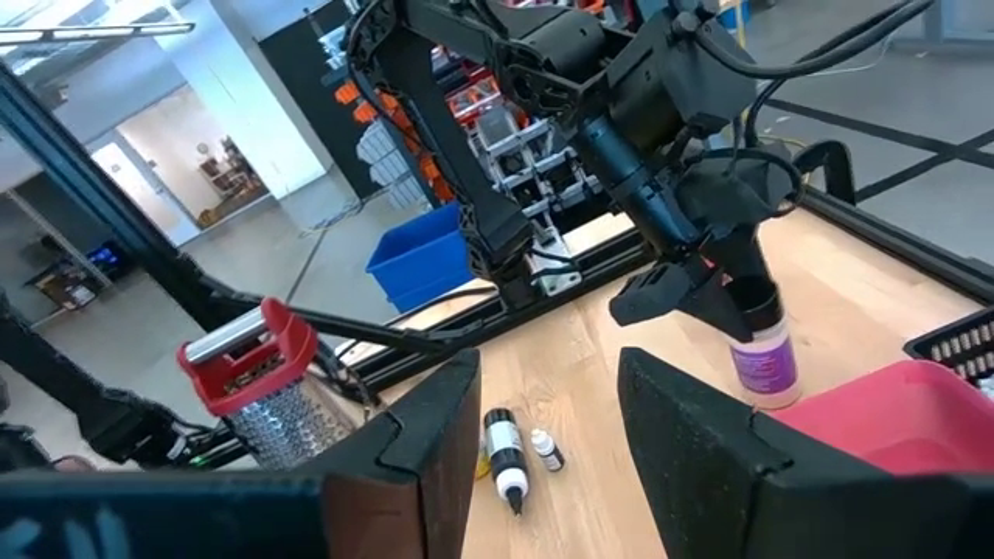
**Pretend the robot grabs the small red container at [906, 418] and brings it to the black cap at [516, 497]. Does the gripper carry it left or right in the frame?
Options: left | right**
left

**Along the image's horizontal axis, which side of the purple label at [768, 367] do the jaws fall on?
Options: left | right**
left

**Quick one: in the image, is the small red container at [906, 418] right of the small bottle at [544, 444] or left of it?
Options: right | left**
right

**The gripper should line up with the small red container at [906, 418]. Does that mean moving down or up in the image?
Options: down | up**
down

